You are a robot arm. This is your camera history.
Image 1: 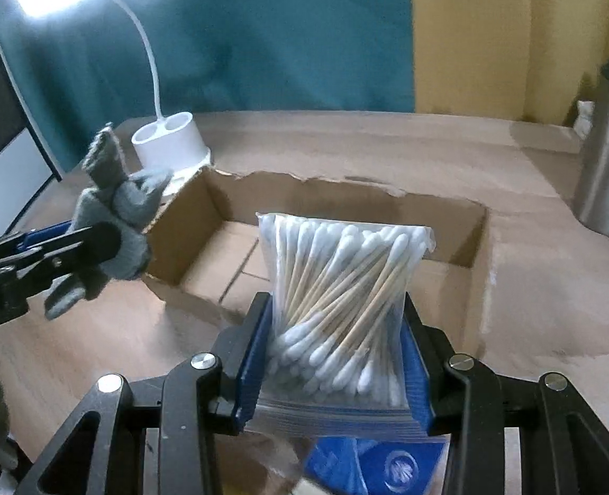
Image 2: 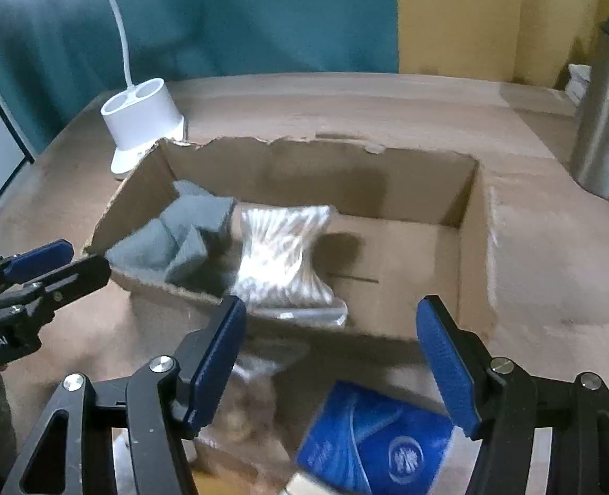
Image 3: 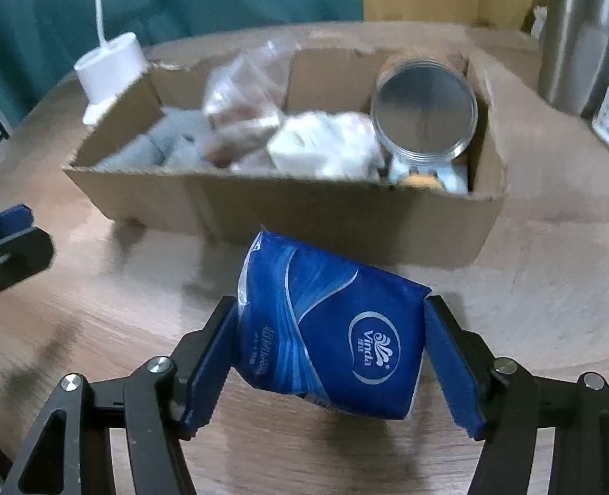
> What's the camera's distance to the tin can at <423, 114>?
0.144m
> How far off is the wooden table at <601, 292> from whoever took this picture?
0.133m
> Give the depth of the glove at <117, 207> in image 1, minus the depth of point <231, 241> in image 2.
-0.100m
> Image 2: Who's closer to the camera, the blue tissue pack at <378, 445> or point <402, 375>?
the blue tissue pack at <378, 445>
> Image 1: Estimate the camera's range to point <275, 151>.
0.413m
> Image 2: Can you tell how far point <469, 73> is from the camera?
0.348m
